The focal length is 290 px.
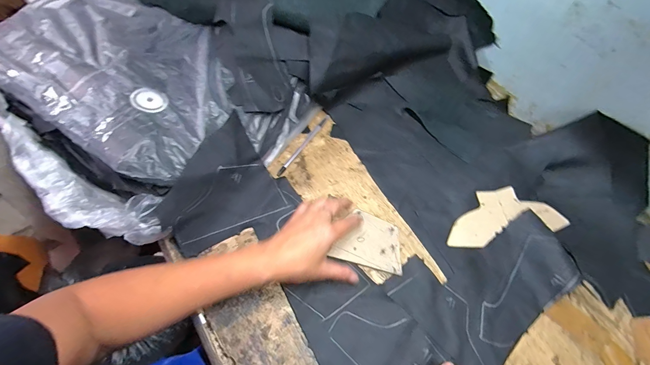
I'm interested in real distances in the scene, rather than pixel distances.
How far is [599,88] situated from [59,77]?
743 millimetres

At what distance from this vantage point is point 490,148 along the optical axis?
48.0 centimetres

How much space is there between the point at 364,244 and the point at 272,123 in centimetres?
22.5

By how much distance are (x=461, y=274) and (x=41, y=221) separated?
1.16 metres

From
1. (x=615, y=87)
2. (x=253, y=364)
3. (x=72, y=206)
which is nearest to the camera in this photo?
(x=253, y=364)

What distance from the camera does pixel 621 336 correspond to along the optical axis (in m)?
0.38

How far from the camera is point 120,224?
0.35 meters

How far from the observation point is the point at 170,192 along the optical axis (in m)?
0.35

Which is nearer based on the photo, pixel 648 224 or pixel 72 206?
pixel 72 206

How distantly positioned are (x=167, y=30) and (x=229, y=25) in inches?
3.65

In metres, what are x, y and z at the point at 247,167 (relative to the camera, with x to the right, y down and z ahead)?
(-0.109, -0.022, 0.404)

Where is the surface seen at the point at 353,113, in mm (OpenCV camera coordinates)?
(50, -123, 514)

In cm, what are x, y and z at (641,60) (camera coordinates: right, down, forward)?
(42.3, -16.3, 38.5)

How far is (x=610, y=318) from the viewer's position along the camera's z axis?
388 mm

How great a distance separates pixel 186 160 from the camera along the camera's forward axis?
36.1cm

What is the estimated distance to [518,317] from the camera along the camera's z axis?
37.9 cm

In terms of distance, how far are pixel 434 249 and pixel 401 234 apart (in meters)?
0.05

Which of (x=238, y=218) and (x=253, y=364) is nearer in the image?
(x=253, y=364)

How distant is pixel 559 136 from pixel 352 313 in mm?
422

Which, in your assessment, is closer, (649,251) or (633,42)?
(633,42)

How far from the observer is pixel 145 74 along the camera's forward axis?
37.2 cm

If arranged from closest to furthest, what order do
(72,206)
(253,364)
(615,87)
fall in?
(253,364)
(72,206)
(615,87)

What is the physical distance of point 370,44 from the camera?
1.476ft
